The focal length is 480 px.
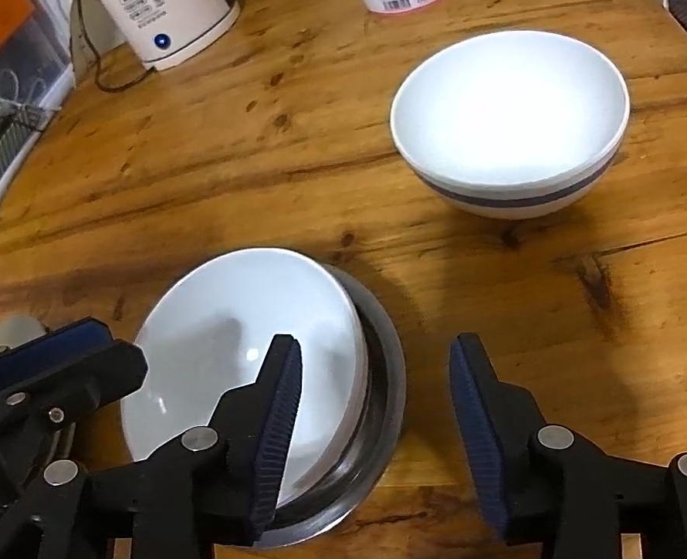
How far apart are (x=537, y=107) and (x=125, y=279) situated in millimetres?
298

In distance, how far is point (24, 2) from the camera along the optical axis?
1.974 ft

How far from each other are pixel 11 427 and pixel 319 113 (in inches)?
11.69

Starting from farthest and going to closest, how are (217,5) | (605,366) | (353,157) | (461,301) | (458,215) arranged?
1. (217,5)
2. (353,157)
3. (458,215)
4. (461,301)
5. (605,366)

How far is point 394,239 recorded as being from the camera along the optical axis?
256 mm

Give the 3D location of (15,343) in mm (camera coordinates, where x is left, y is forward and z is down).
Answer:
(244, 291, 55)

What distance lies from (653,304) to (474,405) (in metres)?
0.141

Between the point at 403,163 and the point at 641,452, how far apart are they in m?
0.209

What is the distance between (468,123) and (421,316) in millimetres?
104

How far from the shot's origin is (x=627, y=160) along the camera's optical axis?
8.71 inches

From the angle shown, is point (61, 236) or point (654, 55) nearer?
point (654, 55)

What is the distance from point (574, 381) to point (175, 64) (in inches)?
20.85

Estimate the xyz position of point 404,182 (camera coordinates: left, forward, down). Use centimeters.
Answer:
(-3.6, 27.4, -5.7)

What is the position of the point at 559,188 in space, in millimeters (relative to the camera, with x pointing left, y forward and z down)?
(-83, 167, -34)

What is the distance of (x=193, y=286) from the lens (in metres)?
0.210

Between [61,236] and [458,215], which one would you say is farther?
[61,236]

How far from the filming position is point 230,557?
196 millimetres

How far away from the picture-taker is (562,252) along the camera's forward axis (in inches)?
8.37

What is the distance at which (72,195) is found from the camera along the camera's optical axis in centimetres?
43.1

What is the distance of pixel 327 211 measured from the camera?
285 millimetres

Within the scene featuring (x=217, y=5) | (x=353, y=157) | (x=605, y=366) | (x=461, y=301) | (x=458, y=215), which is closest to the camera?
(x=605, y=366)

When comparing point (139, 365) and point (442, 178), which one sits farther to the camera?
point (442, 178)

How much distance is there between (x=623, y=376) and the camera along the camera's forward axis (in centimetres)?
17.4
